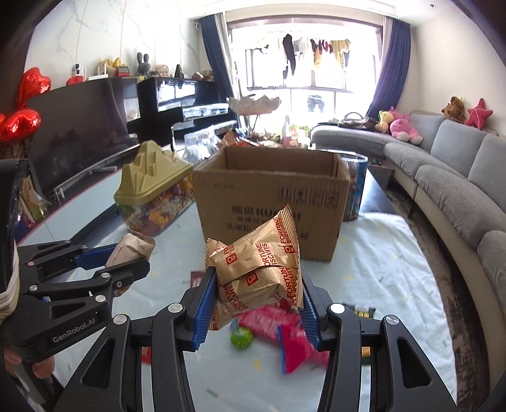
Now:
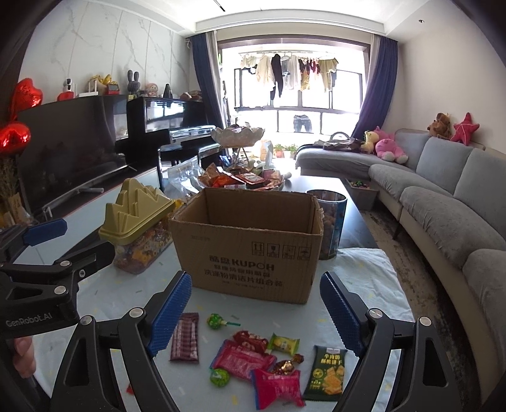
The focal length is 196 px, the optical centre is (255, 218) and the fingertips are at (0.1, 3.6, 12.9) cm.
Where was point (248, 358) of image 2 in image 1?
[273, 315]
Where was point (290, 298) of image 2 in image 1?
[315, 253]
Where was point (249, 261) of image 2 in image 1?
[275, 209]
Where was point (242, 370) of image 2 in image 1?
[267, 328]
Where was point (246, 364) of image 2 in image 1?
[271, 322]
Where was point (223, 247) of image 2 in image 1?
[248, 195]
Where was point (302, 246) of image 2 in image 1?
[330, 191]
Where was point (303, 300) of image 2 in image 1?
[328, 257]
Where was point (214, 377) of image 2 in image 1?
[235, 336]
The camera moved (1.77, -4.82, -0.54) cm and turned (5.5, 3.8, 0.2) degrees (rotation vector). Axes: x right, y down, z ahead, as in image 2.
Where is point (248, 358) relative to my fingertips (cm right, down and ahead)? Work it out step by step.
Same point in image 1: (273, 315)
Lens distortion: too large to triangulate
Depth: about 21.1 cm
Right of the camera: about -1.0 cm
Down from the camera: about 18.6 cm
From the fingertips = (right, down, depth) - fingertips = (-1.0, 18.6, 21.1) - (0.1, 3.6, 12.9) = (-1.1, 15.0, 8.2) cm
Would closing now pinch that exact spot? no
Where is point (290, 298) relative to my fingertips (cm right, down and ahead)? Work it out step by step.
Same point in image 1: (315, 253)
Lens distortion: too large to triangulate
Depth: about 30.6 cm
Right of the camera: about 5.9 cm
Down from the camera: about 13.4 cm
From the fingertips = (right, down, depth) - fingertips = (5.9, 13.4, 30.6) - (0.1, 3.6, 12.9) = (5.8, 9.8, 17.7) cm
Would closing now pinch that exact spot? no
